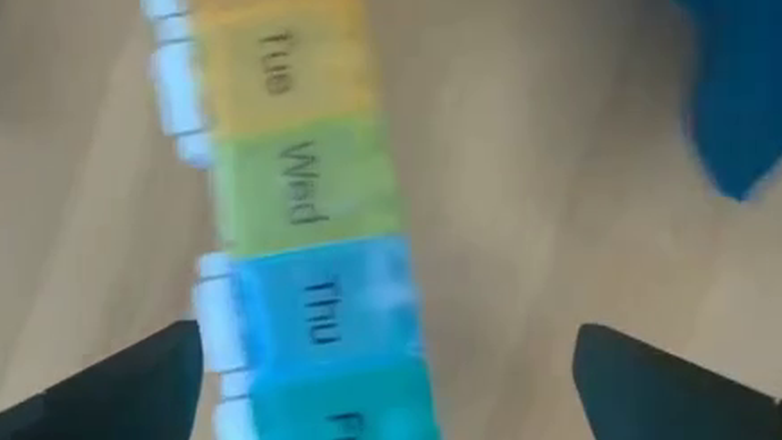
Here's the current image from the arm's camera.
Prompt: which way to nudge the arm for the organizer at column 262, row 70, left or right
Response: Should be left.

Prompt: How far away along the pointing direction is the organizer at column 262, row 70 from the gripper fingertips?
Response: Around 5.7 cm to go.

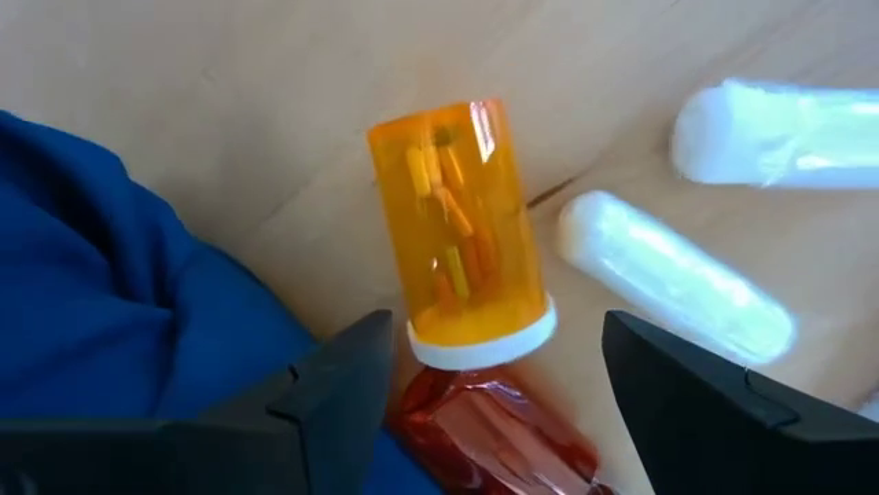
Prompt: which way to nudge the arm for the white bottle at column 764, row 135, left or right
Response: Should be right.

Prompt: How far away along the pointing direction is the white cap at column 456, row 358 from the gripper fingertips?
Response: Around 0.9 cm to go.

